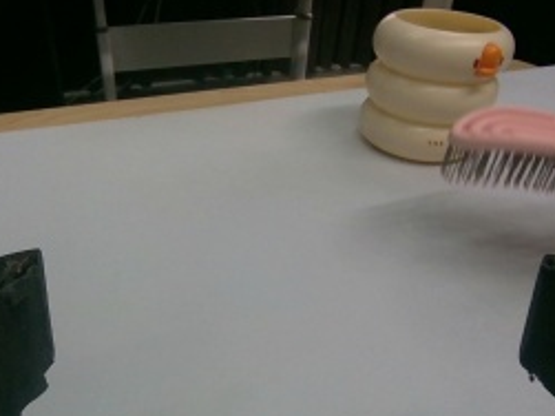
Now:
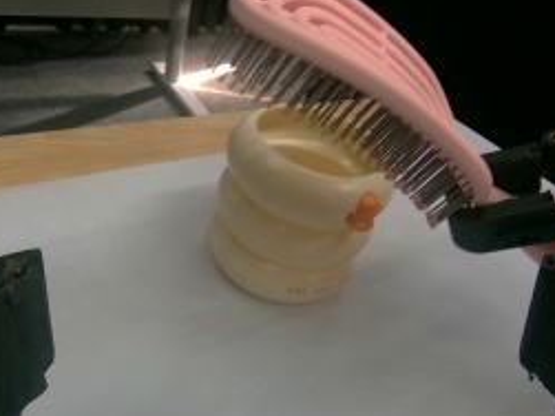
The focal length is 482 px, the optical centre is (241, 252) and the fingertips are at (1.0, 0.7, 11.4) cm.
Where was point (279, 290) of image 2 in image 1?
[421, 144]
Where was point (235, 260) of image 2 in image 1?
[381, 129]
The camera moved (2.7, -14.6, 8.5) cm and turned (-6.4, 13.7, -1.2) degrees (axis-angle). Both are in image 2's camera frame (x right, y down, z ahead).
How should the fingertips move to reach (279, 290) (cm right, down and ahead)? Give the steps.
Match in image 1: (421, 144)
Lens distortion: small
Without the rotation = (421, 144) rotated by (6.4, -13.7, 1.2) degrees = (304, 96)
Parallax in y = 96 − 290 = -194 px
Pixels from centre = 96 − 252 = -156 px
Depth = (focal length × move down − pixels from centre × move ahead) / parallax = (482 × (-14.6) − (-156) × 8.5) / (-194) = (-7037.2 − (-1326)) / (-194) = -5711.2 / (-194) = 29.4 cm
Right of the camera = (x − centre x) × depth / focal length = (279 − 241) × 29.4 / 482 = 2.3 cm
Down from the camera = (y − centre y) × depth / focal length = (290 − 252) × 29.4 / 482 = 2.3 cm
Offset = (right, down, depth) − fingertips = (2.3, 2.3, 29.4) − (1.0, 0.7, 11.4) = (1.3, 1.6, 18.0) cm
If I closed now, would that point be between the fingertips? no
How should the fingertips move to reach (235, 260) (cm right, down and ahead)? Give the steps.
Match in image 1: (381, 129)
Lens distortion: small
Without the rotation = (381, 129) rotated by (6.4, -13.7, 1.2) degrees = (268, 78)
Parallax in y = 78 − 260 = -182 px
Pixels from centre = 78 − 252 = -174 px
Depth = (focal length × move down − pixels from centre × move ahead) / parallax = (482 × (-14.6) − (-174) × 8.5) / (-182) = (-7037.2 − (-1479)) / (-182) = -5558.2 / (-182) = 30.5 cm
Right of the camera = (x − centre x) × depth / focal length = (235 − 241) × 30.5 / 482 = -0.4 cm
Down from the camera = (y − centre y) × depth / focal length = (260 − 252) × 30.5 / 482 = 0.5 cm
Offset = (right, down, depth) − fingertips = (-0.4, 0.5, 30.5) − (1.0, 0.7, 11.4) = (-1.4, -0.2, 19.1) cm
If I closed now, would that point be between the fingertips? no
